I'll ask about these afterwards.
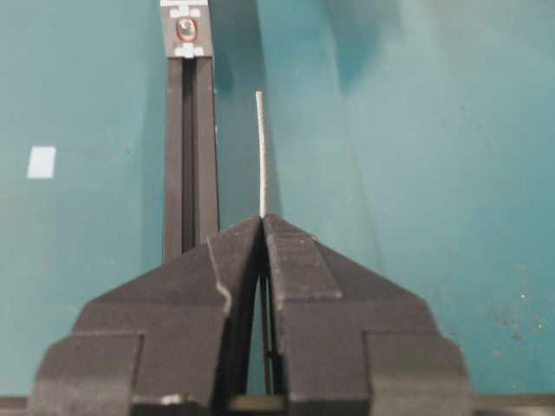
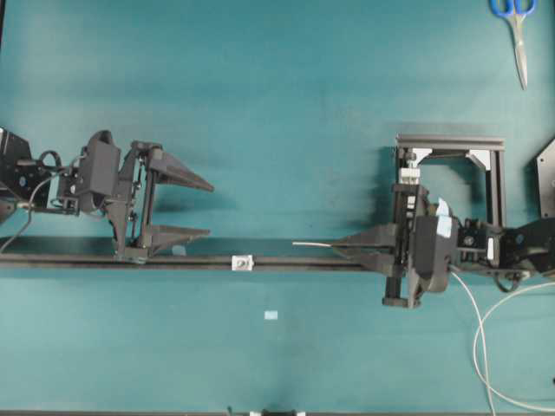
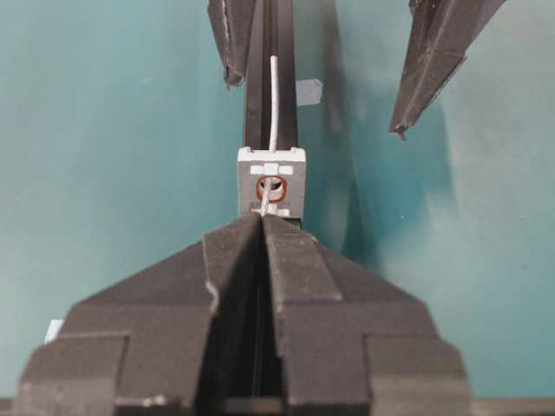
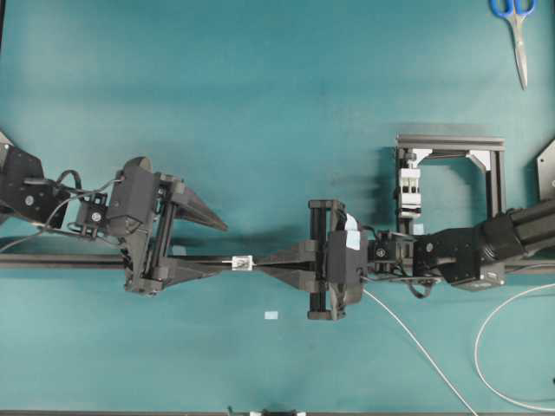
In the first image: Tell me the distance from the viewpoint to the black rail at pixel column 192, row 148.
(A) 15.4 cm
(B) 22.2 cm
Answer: (B) 22.2 cm
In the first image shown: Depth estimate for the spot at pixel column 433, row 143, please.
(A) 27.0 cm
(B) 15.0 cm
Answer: (A) 27.0 cm
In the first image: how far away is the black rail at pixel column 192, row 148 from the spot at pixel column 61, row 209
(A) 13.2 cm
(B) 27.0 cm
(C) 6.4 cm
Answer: (C) 6.4 cm
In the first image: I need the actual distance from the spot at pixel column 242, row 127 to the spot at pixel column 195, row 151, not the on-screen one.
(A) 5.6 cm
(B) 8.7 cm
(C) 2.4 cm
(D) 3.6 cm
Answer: (A) 5.6 cm
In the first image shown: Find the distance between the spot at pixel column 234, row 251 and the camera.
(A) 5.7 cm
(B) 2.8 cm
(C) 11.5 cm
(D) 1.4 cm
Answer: (C) 11.5 cm
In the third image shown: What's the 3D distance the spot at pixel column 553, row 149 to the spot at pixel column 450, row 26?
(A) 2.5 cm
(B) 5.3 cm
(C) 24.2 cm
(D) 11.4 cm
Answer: (D) 11.4 cm
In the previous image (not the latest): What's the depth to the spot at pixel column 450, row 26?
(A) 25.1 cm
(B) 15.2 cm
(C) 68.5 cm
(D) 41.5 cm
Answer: (B) 15.2 cm
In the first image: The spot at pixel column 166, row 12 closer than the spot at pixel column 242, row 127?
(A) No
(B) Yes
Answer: (B) Yes
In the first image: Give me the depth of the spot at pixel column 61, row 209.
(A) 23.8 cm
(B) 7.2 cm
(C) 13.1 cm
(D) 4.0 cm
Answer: (A) 23.8 cm
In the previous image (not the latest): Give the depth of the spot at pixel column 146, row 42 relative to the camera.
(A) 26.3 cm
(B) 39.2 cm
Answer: (A) 26.3 cm
